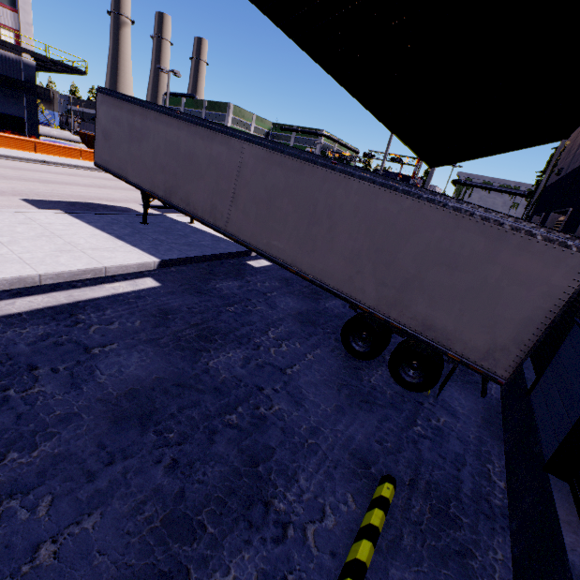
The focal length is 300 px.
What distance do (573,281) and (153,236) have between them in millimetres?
10624

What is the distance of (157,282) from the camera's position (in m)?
7.99

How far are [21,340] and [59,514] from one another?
316 cm

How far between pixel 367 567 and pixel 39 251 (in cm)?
850

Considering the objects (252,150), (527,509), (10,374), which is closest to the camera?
(527,509)

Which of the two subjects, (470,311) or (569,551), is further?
(470,311)

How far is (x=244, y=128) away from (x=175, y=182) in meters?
73.9

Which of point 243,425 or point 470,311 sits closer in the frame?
point 243,425

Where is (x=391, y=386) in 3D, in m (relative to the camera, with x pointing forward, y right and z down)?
(6.72, 2.25, 2.14)

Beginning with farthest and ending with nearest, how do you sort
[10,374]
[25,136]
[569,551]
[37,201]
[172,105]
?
[172,105]
[25,136]
[37,201]
[10,374]
[569,551]

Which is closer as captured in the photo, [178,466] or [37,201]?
[178,466]

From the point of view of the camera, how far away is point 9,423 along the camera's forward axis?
3.70m

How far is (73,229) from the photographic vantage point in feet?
29.1

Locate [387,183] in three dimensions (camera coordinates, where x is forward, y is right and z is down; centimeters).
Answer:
(613, 199, -219)

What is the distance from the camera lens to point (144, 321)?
20.7 feet

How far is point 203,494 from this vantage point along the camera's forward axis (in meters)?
3.61

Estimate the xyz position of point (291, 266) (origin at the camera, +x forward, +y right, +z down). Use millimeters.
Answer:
(7767, 46, -618)

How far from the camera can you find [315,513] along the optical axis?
12.4 feet

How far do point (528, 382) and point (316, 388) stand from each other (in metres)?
4.06

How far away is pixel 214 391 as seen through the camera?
5.12m

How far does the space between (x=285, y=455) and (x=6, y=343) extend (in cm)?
477

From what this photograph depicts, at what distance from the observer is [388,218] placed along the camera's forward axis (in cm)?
627

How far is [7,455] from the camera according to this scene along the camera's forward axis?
338cm
